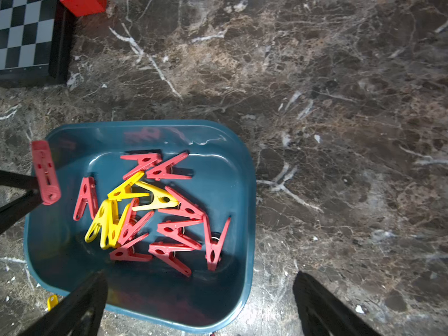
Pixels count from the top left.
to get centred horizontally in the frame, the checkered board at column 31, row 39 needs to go right.
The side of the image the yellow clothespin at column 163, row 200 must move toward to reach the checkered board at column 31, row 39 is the left.
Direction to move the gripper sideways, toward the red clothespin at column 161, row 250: left.
